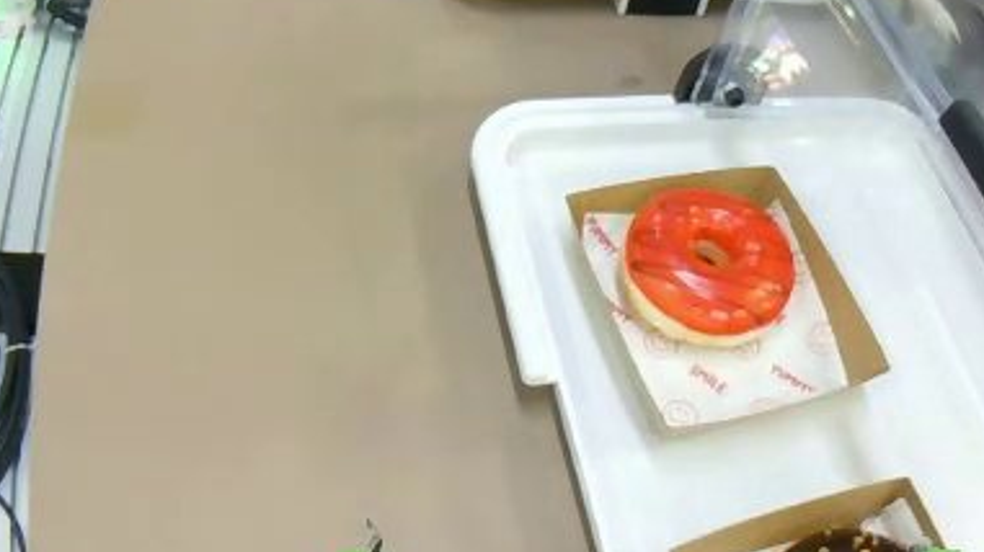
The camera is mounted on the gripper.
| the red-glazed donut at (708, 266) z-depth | 47.1 cm |
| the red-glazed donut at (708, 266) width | 8.8 cm |
